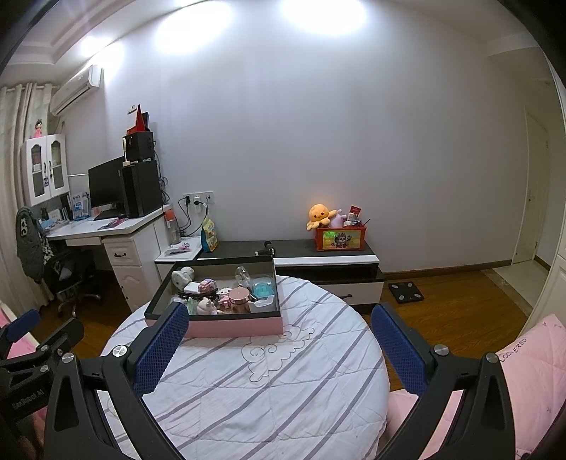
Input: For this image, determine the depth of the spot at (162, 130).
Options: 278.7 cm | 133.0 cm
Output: 133.0 cm
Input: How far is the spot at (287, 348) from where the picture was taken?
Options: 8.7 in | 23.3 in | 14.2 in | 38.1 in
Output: 14.2 in
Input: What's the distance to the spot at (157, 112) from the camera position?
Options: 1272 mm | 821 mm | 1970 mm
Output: 1272 mm
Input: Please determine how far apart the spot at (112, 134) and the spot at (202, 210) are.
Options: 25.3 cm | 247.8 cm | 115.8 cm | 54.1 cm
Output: 115.8 cm
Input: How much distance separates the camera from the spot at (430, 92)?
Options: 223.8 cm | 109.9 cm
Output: 109.9 cm
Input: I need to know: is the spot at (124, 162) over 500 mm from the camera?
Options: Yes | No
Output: Yes
